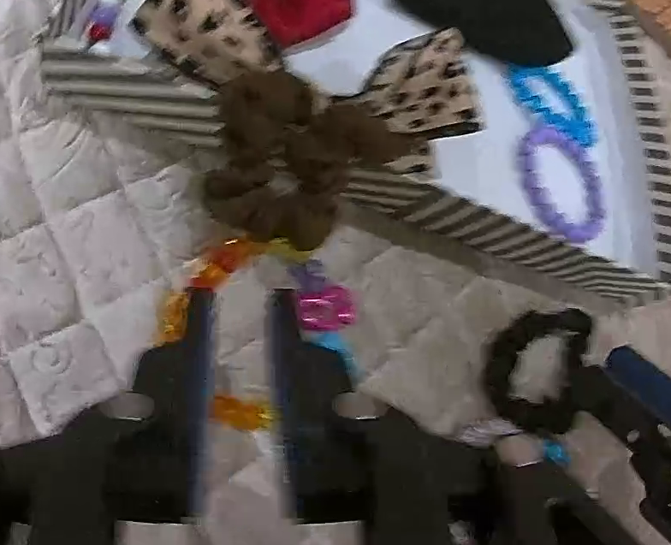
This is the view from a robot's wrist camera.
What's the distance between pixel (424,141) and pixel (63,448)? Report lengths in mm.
186 millimetres.
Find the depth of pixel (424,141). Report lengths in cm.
21.6 centimetres.
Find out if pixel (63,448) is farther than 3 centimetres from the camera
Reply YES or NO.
YES.
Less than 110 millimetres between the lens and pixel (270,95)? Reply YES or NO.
NO.
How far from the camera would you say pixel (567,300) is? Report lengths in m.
0.257 metres.
